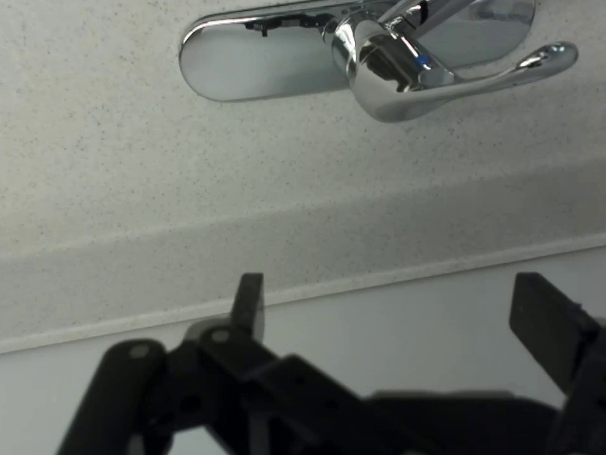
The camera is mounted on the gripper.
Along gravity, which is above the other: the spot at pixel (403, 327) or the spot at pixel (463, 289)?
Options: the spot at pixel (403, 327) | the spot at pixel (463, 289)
the spot at pixel (403, 327)
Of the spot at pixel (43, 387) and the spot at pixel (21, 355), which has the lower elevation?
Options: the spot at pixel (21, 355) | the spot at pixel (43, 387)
the spot at pixel (21, 355)
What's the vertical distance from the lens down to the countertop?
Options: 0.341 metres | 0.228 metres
0.341 metres
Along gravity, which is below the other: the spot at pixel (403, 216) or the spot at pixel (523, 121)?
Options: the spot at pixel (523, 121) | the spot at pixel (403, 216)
the spot at pixel (523, 121)
